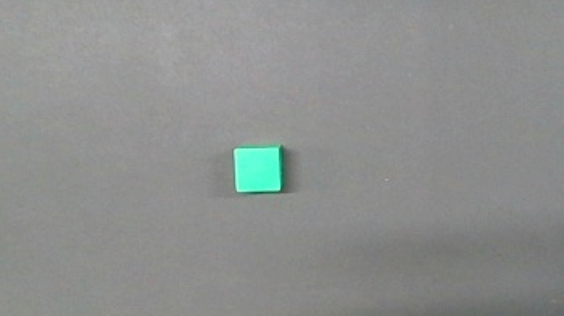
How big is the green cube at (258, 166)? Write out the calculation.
True size ~ 3.8 cm
Endpoints: (258, 145), (258, 192)
Apparent size = 192 - 145 = 47 px
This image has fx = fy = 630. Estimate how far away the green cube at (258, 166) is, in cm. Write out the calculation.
Depth = focal length * true size / apparent size = 630 * 3.8 / 47 = 50.9 cm
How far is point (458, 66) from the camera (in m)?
0.520
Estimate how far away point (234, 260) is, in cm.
55.2
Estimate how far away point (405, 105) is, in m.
0.526
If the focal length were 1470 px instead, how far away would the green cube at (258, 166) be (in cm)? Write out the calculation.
Depth = focal length * true size / apparent size = 1470 * 3.8 / 47 = 118.9 cm
